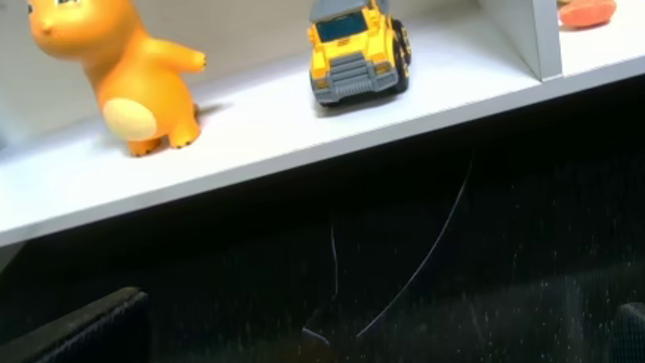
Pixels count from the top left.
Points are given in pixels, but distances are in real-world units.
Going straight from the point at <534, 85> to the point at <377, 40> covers 98 mm.
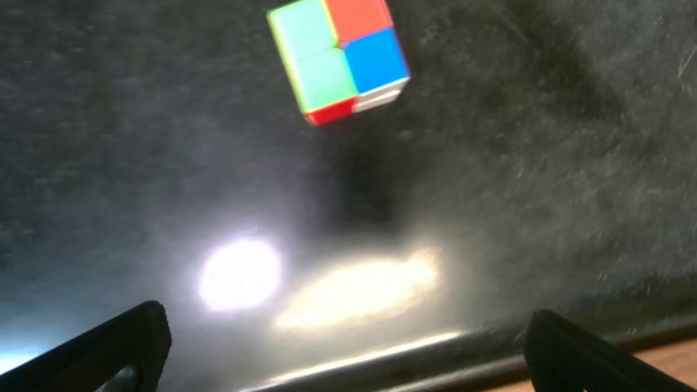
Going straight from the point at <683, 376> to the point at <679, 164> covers 127 mm.
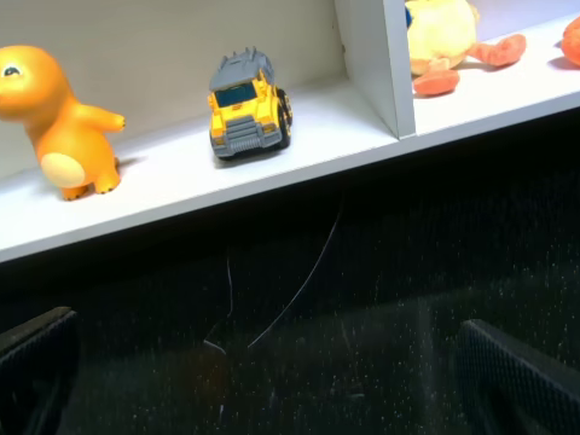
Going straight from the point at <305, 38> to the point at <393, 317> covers 306 mm.
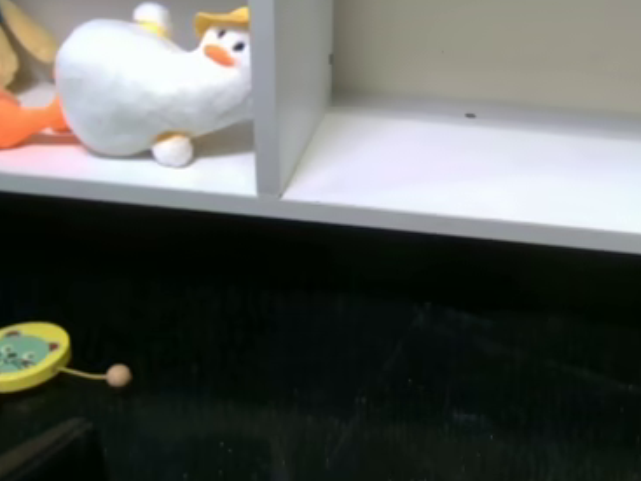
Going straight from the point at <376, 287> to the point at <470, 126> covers 139 mm.
